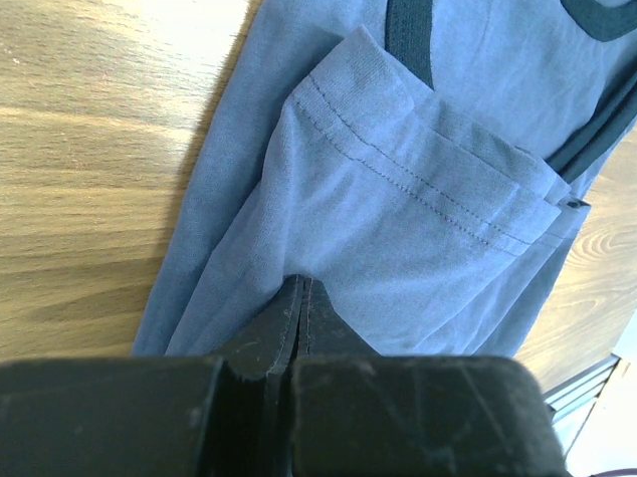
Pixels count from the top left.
**Question:** Which sits closer to the camera, the point at (77, 157) or the point at (378, 328), in this frame?
**Answer:** The point at (77, 157)

**Question:** In this picture, how far from the camera is the point at (487, 42)? A rough figure will do. Say it as you would aloud.
**Answer:** Sixteen centimetres

**Question:** Find the depth of the point at (623, 354). A rough figure will do. Say it as you would aloud.
**Answer:** Sixty centimetres

